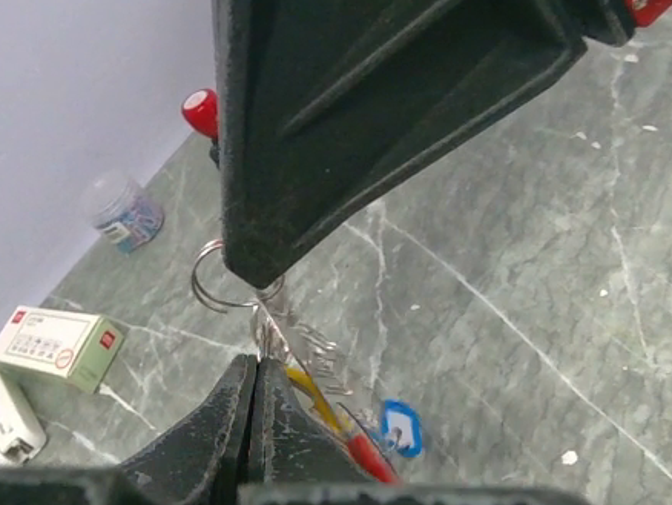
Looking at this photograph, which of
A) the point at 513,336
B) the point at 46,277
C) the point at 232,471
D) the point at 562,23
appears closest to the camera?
the point at 232,471

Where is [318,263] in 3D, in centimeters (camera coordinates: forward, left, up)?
(45.0, 1.4, -0.9)

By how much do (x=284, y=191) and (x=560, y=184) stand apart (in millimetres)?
322

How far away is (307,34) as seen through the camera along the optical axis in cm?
11.1

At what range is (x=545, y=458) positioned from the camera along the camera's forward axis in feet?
0.980

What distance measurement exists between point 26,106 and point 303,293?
333 mm

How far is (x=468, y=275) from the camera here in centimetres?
38.8

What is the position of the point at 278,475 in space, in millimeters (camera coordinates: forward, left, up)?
(77, 8, -29)

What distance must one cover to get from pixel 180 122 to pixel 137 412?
364mm

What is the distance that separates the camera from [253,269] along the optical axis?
0.134 metres

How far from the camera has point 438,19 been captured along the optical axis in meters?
0.115

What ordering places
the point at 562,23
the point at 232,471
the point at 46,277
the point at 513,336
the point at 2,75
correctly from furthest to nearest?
the point at 46,277, the point at 2,75, the point at 513,336, the point at 562,23, the point at 232,471

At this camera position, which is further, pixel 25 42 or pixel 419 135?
pixel 25 42

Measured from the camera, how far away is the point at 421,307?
38.7 centimetres

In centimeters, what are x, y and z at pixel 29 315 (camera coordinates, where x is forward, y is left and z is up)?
(49.5, 26.4, -5.4)

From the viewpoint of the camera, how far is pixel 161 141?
665 mm

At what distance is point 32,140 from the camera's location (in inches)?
22.10

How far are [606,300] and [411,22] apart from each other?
0.910 feet

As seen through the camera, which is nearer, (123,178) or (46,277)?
(123,178)

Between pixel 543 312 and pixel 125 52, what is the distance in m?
0.482

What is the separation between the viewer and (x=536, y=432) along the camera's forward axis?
30.9cm

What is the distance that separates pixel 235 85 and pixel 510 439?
0.261 meters

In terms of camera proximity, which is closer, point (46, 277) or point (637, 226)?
point (637, 226)
